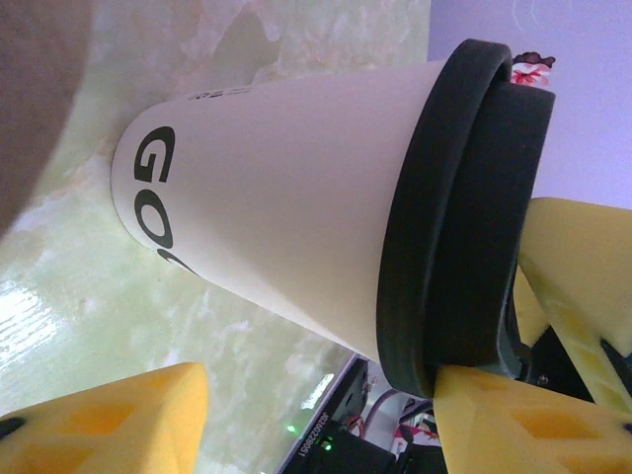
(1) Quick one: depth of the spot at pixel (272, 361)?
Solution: 0.250 meters
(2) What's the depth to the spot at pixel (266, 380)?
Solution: 0.249 meters
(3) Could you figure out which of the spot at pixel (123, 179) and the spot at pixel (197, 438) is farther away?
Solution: the spot at pixel (123, 179)
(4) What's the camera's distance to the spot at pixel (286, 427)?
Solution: 0.289 meters
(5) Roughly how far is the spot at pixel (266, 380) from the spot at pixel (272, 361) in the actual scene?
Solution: 0.012 meters
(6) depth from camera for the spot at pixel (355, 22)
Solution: 0.255 meters
